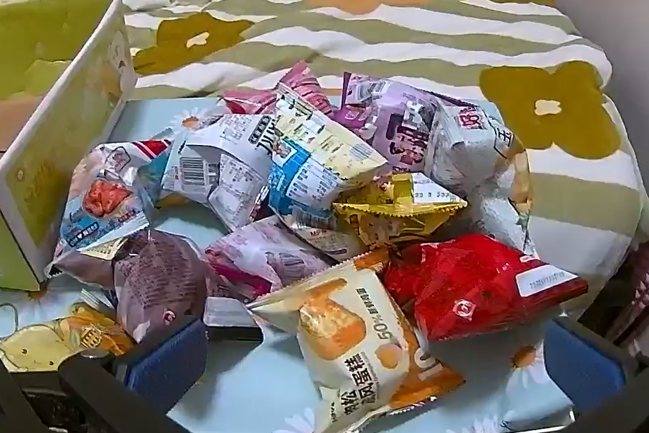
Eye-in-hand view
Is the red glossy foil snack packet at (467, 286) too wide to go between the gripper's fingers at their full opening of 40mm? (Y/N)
Y
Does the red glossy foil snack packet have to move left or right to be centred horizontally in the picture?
left
